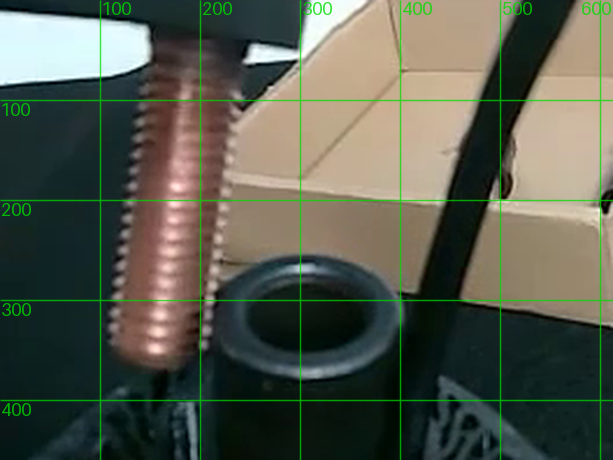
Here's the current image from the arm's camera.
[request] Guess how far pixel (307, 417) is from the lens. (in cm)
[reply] 10.4 centimeters
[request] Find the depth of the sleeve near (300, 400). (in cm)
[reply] 10.3 centimeters
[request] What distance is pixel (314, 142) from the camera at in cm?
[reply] 44.9 centimeters
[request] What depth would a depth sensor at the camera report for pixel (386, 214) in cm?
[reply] 32.2 centimeters
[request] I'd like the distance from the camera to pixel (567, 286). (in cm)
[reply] 31.1 centimeters
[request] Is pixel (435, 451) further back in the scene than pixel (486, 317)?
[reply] No
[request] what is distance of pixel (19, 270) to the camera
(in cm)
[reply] 41.4 centimeters
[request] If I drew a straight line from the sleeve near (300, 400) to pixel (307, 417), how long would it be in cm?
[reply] 0.2 centimeters
